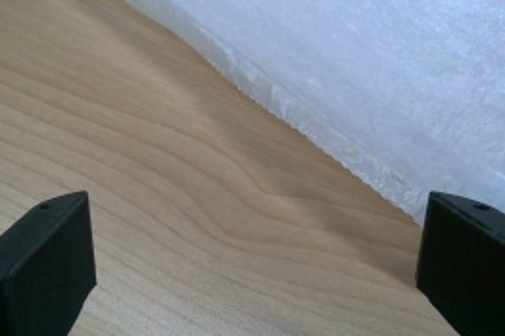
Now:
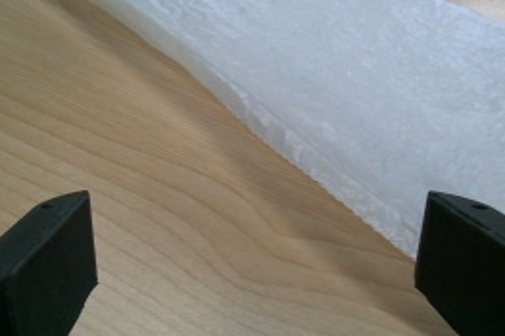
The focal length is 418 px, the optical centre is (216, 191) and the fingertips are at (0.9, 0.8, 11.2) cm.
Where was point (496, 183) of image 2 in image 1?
[479, 143]
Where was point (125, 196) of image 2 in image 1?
[107, 156]
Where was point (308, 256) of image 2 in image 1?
[294, 213]
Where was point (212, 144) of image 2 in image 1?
[196, 106]
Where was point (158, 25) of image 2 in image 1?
out of view
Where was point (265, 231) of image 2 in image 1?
[251, 189]
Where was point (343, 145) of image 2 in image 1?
[331, 100]
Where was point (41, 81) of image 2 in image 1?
[15, 41]
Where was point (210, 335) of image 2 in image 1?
[196, 290]
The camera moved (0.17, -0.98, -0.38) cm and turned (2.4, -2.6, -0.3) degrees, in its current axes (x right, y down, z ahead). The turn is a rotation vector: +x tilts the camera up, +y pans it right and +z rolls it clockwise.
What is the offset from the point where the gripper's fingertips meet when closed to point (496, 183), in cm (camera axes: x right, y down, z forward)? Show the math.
Match in image 1: (479, 143)
Lens distortion: small
With the camera's turn undone = (479, 143) rotated by (-2.4, 2.6, 0.3) degrees = (505, 161)
Shift in y = 161 − 183 = -22 px
Pixels from centre = 161 − 191 = -30 px
Depth = (focal length × move down − pixels from centre × move ahead) / shift = (418 × (-0.98) − (-30) × (-0.38)) / (-22) = (-409.64 − 11.4) / (-22) = -421.04 / (-22) = 19.1 cm
Right of the camera = (x − centre x) × depth / focal length = (496 − 216) × 19.1 / 418 = 12.8 cm
Down from the camera = (y − centre y) × depth / focal length = (183 − 191) × 19.1 / 418 = -0.4 cm
From the fingertips = (right, down, depth) − fingertips = (12.8, -0.4, 19.1) − (0.9, 0.8, 11.2) = (11.9, -1.2, 7.9) cm
Between the fingers? no
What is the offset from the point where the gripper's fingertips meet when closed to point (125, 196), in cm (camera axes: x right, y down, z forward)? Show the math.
Match in image 1: (107, 156)
Lens distortion: small
With the camera's turn undone = (107, 156) rotated by (-2.4, 2.6, 0.3) degrees = (127, 173)
Shift in y = 173 − 196 = -23 px
Pixels from centre = 173 − 191 = -18 px
Depth = (focal length × move down − pixels from centre × move ahead) / shift = (418 × (-0.98) − (-18) × (-0.38)) / (-23) = (-409.64 − 6.84) / (-23) = -416.48 / (-23) = 18.1 cm
Right of the camera = (x − centre x) × depth / focal length = (125 − 216) × 18.1 / 418 = -3.9 cm
Down from the camera = (y − centre y) × depth / focal length = (196 − 191) × 18.1 / 418 = 0.2 cm
From the fingertips = (right, down, depth) − fingertips = (-3.9, 0.2, 18.1) − (0.9, 0.8, 11.2) = (-4.8, -0.6, 6.9) cm
Between the fingers? no
